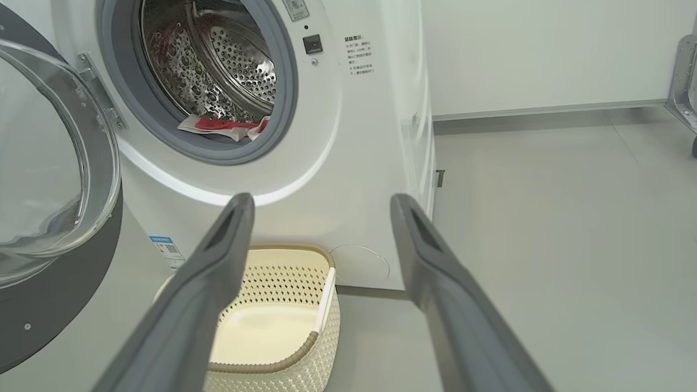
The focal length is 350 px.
Has the spot at (284, 162) got more than 70 cm of space between it and the camera?
1. Yes 2. No
Answer: 2
Please tell me the depth of the spot at (124, 135) as seen from the camera.
1. 250.1 cm 2. 56.0 cm 3. 118.3 cm
Answer: 2
Which is closer: the spot at (524, 228), the spot at (247, 148)?
1. the spot at (247, 148) 2. the spot at (524, 228)
Answer: 1
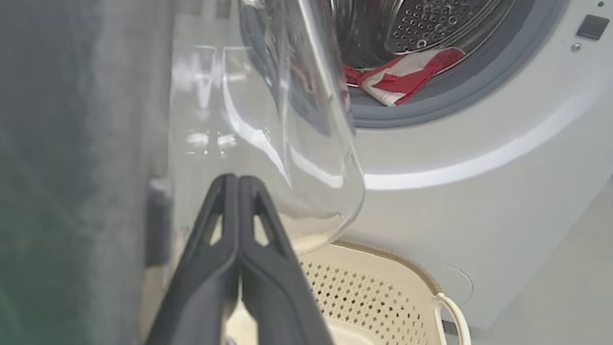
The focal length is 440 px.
Has the spot at (468, 52) got more than 60 cm of space between it and the camera?
1. Yes 2. No
Answer: 2
Please tell me the depth of the spot at (447, 276) as seen from the camera.
1. 111.7 cm 2. 61.5 cm 3. 18.6 cm 4. 33.9 cm
Answer: 2
Which is closer: the spot at (462, 275), the spot at (453, 140)?
1. the spot at (462, 275) 2. the spot at (453, 140)
Answer: 2
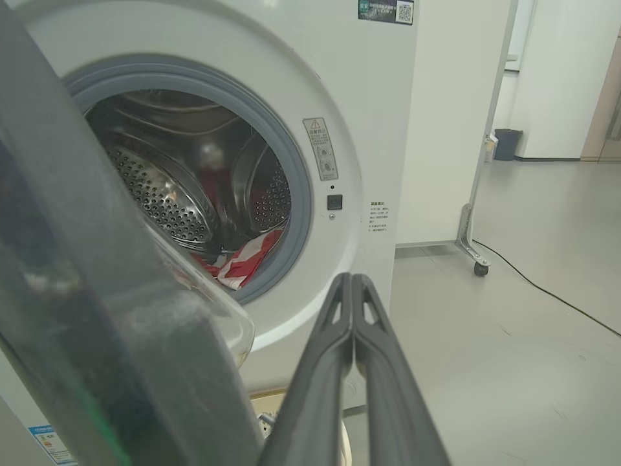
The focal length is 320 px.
Has the spot at (603, 323) got more than 40 cm of space between it and the camera?
1. Yes 2. No
Answer: 1
Please tell me the depth of the spot at (394, 178) as seen from the camera.
1. 18.3 cm 2. 8.5 cm 3. 39.1 cm
Answer: 3
Which is closer: the spot at (469, 347), the spot at (608, 26)?
1. the spot at (608, 26) 2. the spot at (469, 347)
Answer: 2
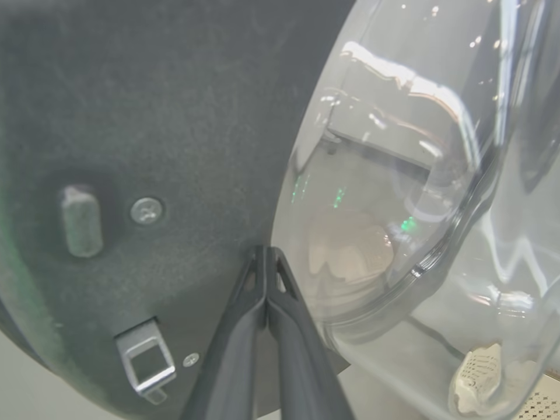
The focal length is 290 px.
Has the spot at (34, 378) got more than 20 cm of space between it and the camera?
1. Yes 2. No
Answer: 1
Please tell me the depth of the spot at (18, 401) as seen from the camera.
1. 7.9 cm 2. 34.1 cm 3. 16.4 cm 4. 3.8 cm
Answer: 2
